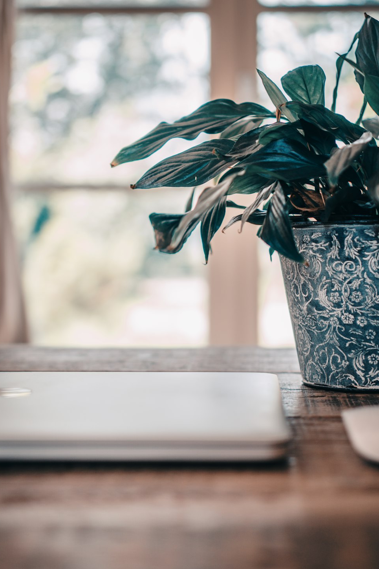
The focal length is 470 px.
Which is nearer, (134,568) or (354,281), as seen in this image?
(134,568)

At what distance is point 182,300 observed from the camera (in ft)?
7.29

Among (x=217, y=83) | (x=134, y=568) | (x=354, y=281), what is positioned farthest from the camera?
(x=217, y=83)

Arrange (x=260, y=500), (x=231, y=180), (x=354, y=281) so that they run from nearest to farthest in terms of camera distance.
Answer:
(x=260, y=500) < (x=231, y=180) < (x=354, y=281)

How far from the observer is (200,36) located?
82.9 inches

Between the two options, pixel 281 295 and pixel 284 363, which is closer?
pixel 284 363

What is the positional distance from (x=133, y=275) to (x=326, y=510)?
79.0 inches

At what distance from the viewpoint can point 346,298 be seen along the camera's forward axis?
1.50 ft

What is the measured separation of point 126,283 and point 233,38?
1186mm

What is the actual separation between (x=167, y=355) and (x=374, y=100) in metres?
0.45

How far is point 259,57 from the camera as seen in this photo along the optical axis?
6.87 ft

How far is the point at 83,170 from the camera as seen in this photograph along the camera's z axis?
2.16 meters

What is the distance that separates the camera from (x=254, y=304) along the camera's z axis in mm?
2137

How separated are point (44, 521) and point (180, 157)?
0.36 meters

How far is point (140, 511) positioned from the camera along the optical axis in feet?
0.78

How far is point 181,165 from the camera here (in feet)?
1.59

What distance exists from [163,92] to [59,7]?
1.93 feet

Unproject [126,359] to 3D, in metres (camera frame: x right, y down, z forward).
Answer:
(-0.09, 0.11, 0.69)

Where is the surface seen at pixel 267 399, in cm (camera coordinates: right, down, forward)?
(6, 9, 36)

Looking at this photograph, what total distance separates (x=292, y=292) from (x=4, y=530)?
1.18 feet

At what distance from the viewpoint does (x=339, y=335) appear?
1.52ft

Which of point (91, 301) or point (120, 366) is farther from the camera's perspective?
point (91, 301)

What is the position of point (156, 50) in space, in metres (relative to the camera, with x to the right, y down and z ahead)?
(-0.15, -1.04, 2.11)
